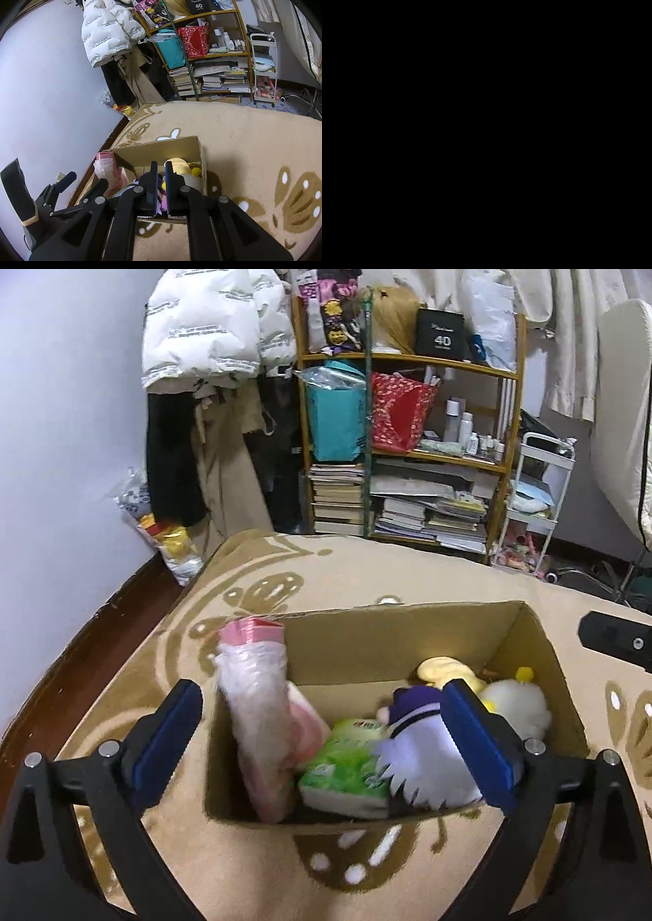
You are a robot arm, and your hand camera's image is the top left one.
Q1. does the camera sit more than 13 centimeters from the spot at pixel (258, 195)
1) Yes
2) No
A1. 1

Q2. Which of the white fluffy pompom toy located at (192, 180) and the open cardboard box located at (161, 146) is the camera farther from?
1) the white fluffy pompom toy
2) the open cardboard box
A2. 2

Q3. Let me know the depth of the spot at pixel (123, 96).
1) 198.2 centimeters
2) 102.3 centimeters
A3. 2

